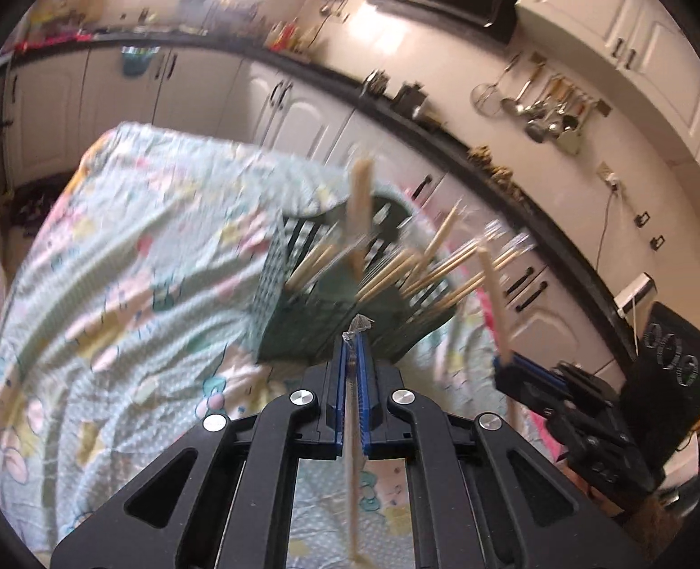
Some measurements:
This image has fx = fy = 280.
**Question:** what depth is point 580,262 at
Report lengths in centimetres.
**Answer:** Approx. 93.0cm

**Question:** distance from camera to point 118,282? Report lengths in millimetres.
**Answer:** Approx. 213mm

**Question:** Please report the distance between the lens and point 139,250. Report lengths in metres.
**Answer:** Approx. 0.248m

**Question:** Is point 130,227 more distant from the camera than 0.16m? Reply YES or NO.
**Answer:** YES

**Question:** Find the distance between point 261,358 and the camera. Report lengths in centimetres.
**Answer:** Approx. 24.9cm

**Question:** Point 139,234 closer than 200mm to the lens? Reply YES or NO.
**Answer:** NO

